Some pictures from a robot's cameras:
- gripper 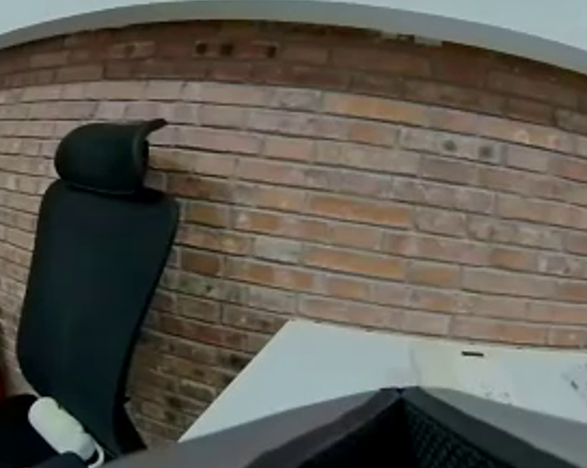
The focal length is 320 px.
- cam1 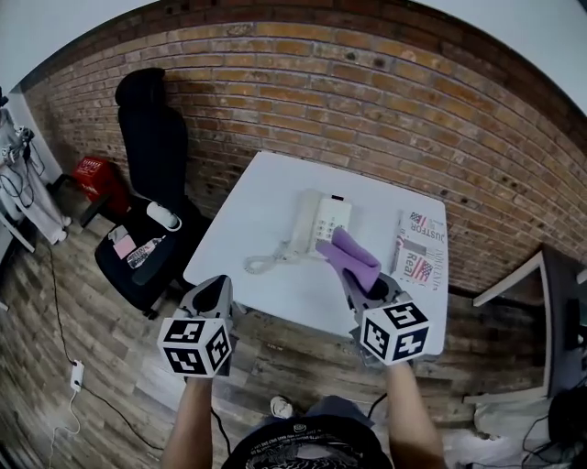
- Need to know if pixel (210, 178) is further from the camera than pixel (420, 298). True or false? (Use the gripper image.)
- True.
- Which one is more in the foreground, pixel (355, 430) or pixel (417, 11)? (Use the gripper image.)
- Pixel (355, 430).
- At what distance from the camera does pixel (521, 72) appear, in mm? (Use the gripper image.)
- Approximately 584 mm.
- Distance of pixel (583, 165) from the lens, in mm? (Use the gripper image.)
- Approximately 554 mm.
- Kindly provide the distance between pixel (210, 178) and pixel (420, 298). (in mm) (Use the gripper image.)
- Approximately 574 mm.
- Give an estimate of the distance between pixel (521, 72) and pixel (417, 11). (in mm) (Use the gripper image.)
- Approximately 303 mm.
